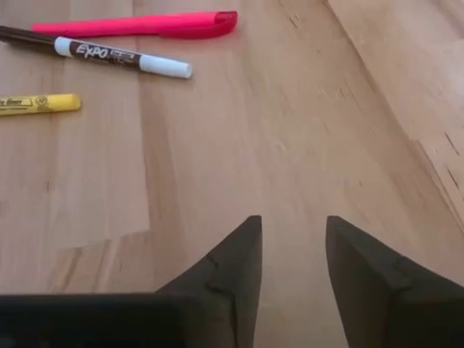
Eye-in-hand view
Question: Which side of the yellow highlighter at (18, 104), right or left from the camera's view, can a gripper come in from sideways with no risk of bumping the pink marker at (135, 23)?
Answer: Left.

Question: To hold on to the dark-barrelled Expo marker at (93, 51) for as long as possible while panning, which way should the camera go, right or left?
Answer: Left.

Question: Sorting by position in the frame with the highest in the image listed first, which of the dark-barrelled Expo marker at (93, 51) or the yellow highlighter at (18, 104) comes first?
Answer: The dark-barrelled Expo marker.

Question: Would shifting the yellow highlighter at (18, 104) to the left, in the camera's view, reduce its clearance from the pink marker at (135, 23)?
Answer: No.

